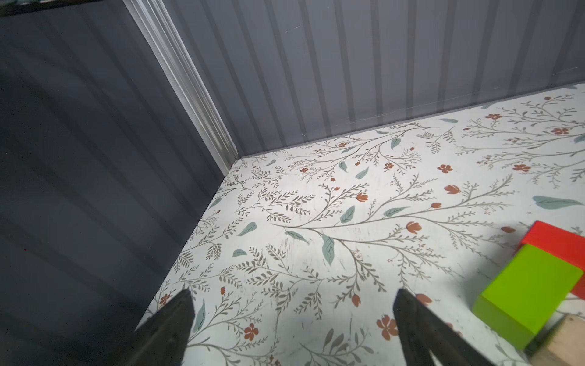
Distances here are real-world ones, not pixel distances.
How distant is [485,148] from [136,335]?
39.6cm

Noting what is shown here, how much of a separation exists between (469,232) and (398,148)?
16.6cm

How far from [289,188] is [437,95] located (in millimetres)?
338

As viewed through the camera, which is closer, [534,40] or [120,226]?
[120,226]

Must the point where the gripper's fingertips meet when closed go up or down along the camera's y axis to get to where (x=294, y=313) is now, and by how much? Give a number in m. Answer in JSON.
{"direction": "down", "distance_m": 0.072}

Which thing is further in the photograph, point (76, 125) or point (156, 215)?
point (156, 215)

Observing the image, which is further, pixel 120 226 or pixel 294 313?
pixel 120 226

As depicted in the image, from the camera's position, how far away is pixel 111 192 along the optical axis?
288 mm

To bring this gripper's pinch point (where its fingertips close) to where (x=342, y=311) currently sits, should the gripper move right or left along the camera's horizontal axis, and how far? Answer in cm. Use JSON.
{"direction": "right", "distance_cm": 4.6}

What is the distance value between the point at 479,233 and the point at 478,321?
3.30 inches

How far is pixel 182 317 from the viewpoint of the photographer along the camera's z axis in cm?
8.6

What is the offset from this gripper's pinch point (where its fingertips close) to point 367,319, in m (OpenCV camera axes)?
(0.066, 0.063, 0.086)

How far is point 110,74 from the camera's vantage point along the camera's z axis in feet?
1.02

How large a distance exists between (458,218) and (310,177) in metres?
0.21

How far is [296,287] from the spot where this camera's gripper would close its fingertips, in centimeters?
13.9

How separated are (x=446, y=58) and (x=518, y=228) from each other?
30.4 centimetres

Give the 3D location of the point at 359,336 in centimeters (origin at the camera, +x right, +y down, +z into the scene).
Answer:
(5.7, 12.2, 17.4)

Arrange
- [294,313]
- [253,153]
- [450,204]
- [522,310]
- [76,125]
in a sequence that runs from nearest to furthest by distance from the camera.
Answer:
1. [522,310]
2. [294,313]
3. [450,204]
4. [76,125]
5. [253,153]

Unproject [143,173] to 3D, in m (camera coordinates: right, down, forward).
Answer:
(-0.245, -0.014, 0.338)

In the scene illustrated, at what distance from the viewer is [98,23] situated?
306 millimetres

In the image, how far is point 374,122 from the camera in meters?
0.45

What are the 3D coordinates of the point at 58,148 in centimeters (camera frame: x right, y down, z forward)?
(-28.0, -3.7, 24.4)

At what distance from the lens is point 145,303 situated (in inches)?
11.86

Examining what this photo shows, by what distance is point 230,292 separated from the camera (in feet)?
0.80

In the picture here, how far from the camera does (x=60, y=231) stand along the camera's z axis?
0.23 metres

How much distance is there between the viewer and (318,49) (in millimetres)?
384

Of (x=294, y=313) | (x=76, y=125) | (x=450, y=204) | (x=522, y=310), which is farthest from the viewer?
(x=76, y=125)
